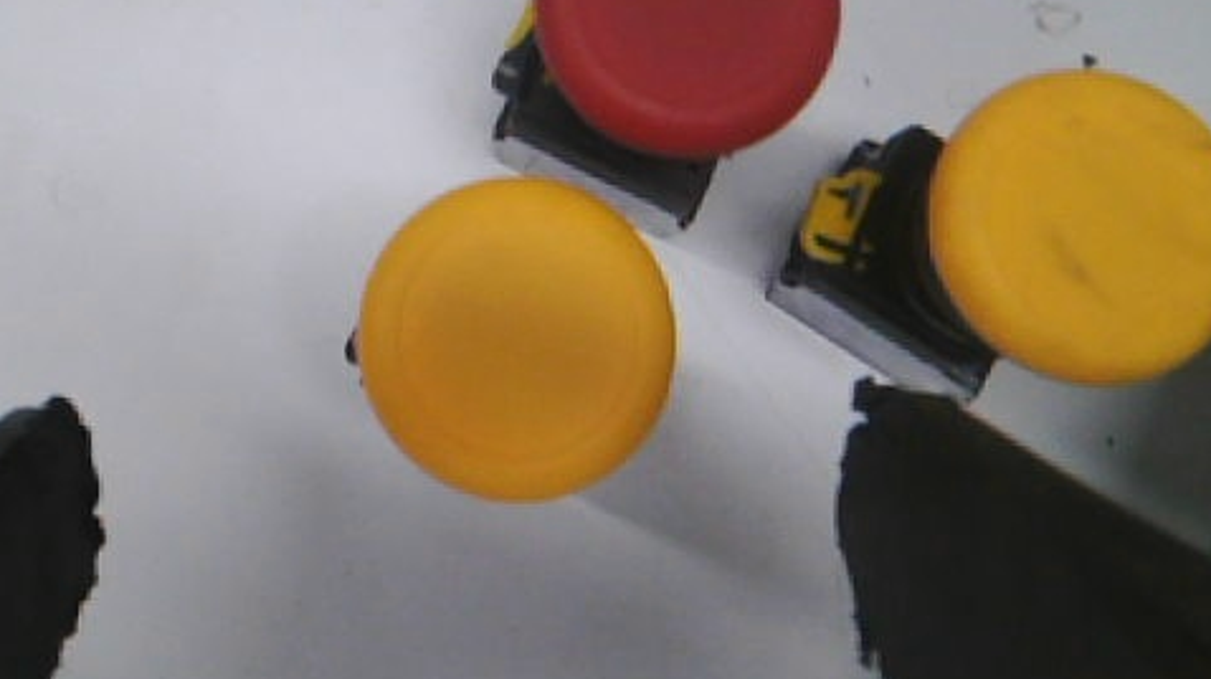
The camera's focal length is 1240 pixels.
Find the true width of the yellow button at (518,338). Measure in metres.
approximately 0.038 m
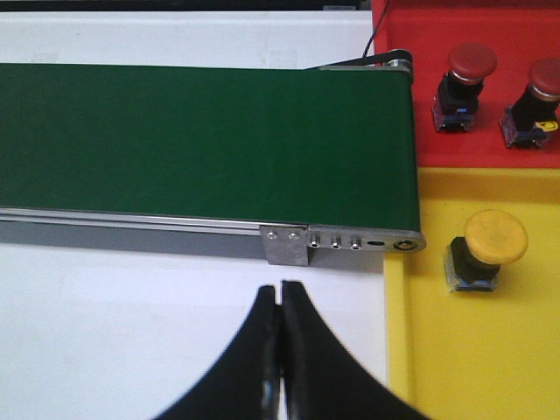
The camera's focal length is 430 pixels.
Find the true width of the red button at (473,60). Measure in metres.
approximately 0.037 m
